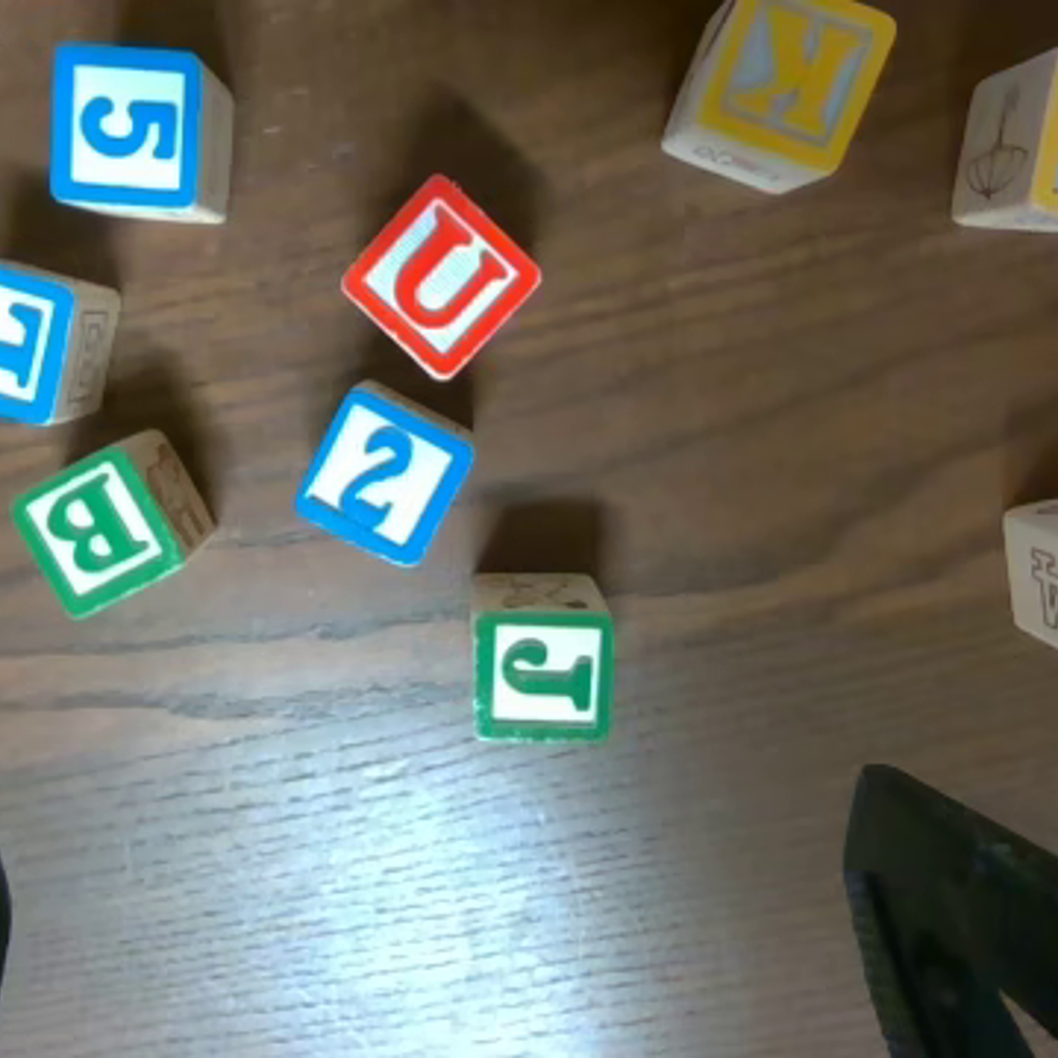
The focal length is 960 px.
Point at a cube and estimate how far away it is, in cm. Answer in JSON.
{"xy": [792, 54], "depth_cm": 18.0}
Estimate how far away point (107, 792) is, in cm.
25.4
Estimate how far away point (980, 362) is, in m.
0.219
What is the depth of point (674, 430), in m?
0.226
